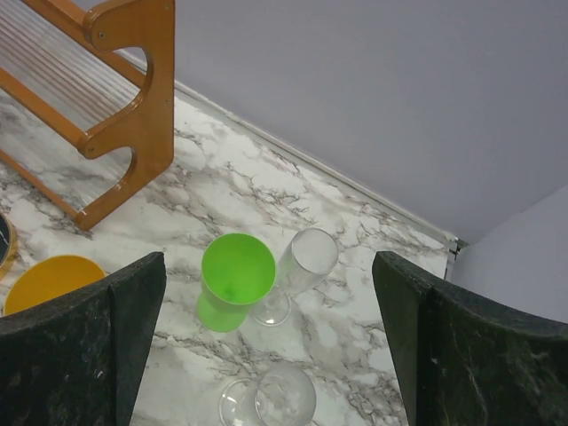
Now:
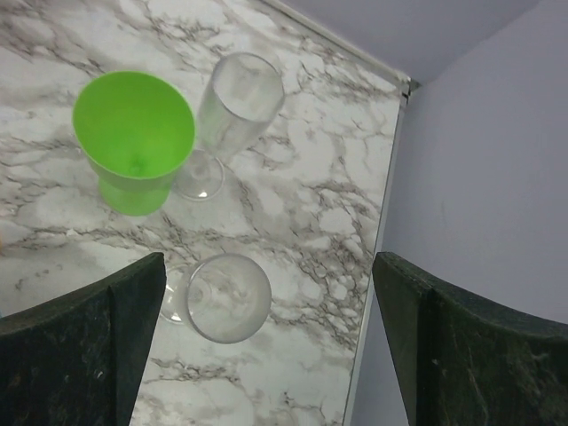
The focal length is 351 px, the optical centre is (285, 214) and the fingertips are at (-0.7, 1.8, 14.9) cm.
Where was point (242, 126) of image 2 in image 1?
[307, 273]
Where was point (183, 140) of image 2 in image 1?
[266, 280]
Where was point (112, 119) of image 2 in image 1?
[221, 261]
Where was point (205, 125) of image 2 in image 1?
[281, 268]
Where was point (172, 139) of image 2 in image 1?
[258, 278]
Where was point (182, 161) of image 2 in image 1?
[264, 295]
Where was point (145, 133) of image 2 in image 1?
[239, 271]
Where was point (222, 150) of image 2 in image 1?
[291, 287]
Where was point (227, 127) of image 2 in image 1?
[297, 274]
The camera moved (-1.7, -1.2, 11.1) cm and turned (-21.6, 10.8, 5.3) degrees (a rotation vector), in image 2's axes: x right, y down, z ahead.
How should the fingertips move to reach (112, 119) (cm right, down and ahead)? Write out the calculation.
In image 1: (221, 261)
Lens distortion: small
With the camera's turn undone = (221, 261) rotated by (21.6, -10.8, -5.3) degrees = (145, 135)
Disparity in x = 145 - 112 = 33 px
Pixels from centre = 145 - 285 = -140 px
Depth = (focal length × move right - pixels from centre × move ahead) / disparity = (351 × (-1.7) - (-140) × 11.1) / 33 = (-596.7 - (-1554)) / 33 = 957.3 / 33 = 29.0 cm
Right of the camera ≈ -14.6 cm
Down from the camera ≈ -7.9 cm
From the fingertips = (right, down, depth) - fingertips = (-14.6, -7.9, 29.0) - (-0.7, 1.8, 14.9) = (-13.9, -9.7, 14.1) cm
Is that point where the fingertips would close? no
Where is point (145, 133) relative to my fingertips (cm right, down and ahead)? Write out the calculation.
In image 1: (239, 271)
Lens distortion: small
With the camera's turn undone = (239, 271) rotated by (21.6, -10.8, -5.3) degrees = (167, 144)
Disparity in x = 167 - 145 = 22 px
Pixels from centre = 167 - 285 = -118 px
Depth = (focal length × move right - pixels from centre × move ahead) / disparity = (351 × (-1.7) - (-118) × 11.1) / 22 = (-596.7 - (-1309.8)) / 22 = 713.1 / 22 = 32.4 cm
Right of the camera ≈ -13.1 cm
Down from the camera ≈ -7.6 cm
From the fingertips = (right, down, depth) - fingertips = (-13.1, -7.6, 32.4) - (-0.7, 1.8, 14.9) = (-12.4, -9.4, 17.5) cm
Is that point where the fingertips would close? no
